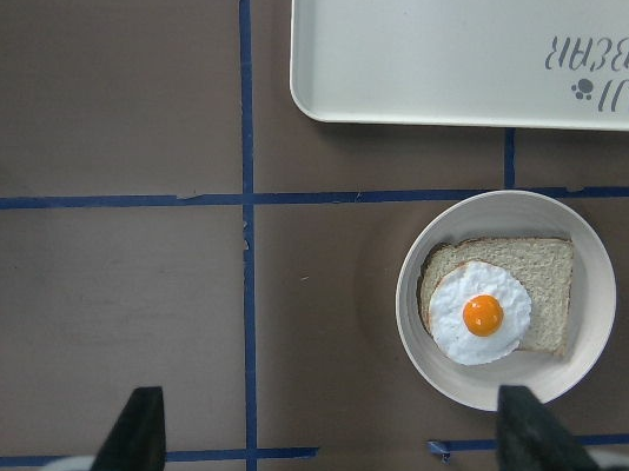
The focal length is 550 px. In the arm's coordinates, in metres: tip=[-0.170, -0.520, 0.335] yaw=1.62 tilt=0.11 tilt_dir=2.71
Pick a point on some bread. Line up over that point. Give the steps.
Bread: at (541, 261)
Where the gripper would land: (282, 260)
Error right in the picture ≈ 0.233 m
Error up in the picture ≈ -0.004 m
Picture right, in the arm's axes = (cos(yaw), sin(yaw)) = (cos(1.62), sin(1.62)) = (-0.049, 0.999)
Picture up, in the arm's axes = (-sin(yaw), cos(yaw)) = (-0.999, -0.049)
Move = error right × picture right + error up × picture up = 0.233 × (-0.049, 0.999) + (-0.004) × (-0.999, -0.049) = (-0.007, 0.233) m
Goal = tip + move = (-0.170, -0.520) + (-0.007, 0.233) = (-0.177, -0.287) m
Length of the move = √((-0.007)² + 0.233²) = 0.233 m
Already lined up (within 0.02 m)? 0.233 ≥ 0.02, so no
